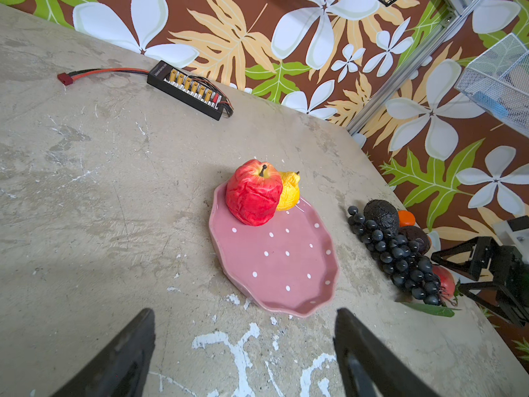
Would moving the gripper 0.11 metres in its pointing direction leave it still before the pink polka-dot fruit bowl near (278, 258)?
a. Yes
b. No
a
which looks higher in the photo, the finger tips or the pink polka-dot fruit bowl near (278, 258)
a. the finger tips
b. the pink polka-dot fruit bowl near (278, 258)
b
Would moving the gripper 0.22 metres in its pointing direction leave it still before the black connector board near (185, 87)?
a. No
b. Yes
b
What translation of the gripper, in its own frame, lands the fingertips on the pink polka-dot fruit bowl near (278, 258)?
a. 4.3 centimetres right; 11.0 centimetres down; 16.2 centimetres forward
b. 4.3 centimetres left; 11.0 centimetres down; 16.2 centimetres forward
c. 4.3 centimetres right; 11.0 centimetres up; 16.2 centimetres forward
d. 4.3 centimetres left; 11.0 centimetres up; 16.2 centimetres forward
a
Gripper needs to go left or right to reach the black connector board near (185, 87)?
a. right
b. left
b
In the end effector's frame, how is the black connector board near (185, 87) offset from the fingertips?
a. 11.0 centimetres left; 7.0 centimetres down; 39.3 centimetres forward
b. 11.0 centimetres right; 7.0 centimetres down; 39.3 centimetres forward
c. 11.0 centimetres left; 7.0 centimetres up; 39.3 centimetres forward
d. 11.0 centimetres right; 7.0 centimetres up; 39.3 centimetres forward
c
